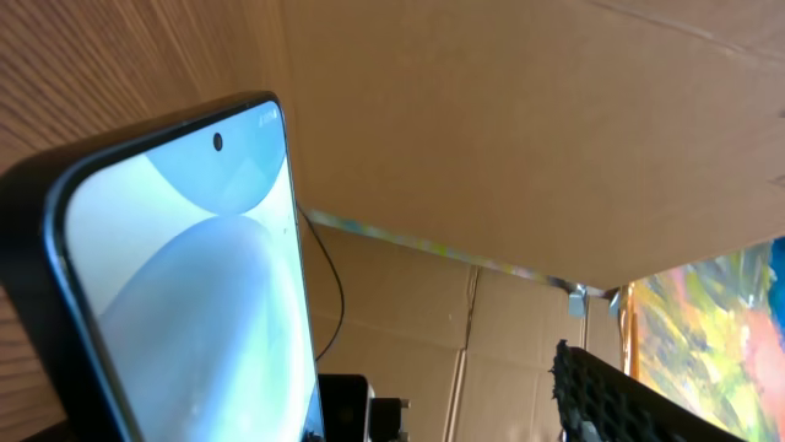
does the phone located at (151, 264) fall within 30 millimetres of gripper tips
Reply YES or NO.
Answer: NO
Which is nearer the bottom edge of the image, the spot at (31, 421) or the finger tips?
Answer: the spot at (31, 421)
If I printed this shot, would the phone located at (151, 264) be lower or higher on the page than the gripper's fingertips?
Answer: higher
